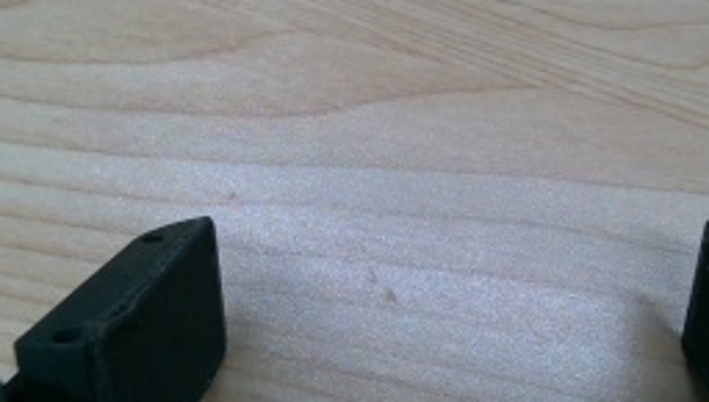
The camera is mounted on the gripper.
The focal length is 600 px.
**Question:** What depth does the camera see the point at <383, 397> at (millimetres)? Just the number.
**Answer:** 95

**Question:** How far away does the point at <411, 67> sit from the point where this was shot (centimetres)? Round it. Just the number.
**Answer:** 13

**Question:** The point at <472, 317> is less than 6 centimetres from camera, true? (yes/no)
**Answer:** No.

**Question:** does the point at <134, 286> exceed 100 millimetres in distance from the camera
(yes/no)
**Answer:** No.

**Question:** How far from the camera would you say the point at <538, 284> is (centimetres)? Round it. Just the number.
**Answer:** 10

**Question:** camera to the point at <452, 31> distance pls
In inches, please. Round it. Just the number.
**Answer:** 5

